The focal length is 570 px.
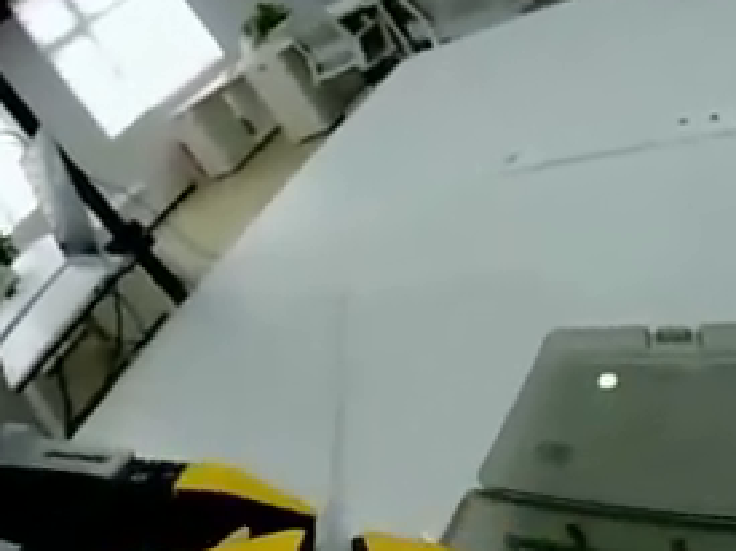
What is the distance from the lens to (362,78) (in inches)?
156.47

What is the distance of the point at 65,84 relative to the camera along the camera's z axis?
4.477 m

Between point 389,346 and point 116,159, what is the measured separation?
5047 millimetres

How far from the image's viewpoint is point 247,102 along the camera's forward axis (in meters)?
4.946

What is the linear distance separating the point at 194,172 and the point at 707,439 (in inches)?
216.35

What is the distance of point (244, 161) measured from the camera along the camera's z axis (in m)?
4.983

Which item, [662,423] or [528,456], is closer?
[662,423]

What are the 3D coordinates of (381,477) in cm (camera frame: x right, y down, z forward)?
(1.0, 13.6, 36.6)

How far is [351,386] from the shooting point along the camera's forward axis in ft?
1.513

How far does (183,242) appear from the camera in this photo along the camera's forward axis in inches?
163.58

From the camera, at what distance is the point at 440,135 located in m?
0.782

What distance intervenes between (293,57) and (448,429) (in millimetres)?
3815

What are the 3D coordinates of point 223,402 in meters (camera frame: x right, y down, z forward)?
(-0.146, 0.129, 0.551)

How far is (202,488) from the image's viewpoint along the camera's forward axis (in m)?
0.154

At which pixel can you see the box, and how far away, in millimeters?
(651, 482), 231 millimeters

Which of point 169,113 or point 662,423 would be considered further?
point 169,113

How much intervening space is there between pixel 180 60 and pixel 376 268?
5443 millimetres

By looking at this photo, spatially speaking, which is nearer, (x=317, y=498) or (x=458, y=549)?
(x=458, y=549)
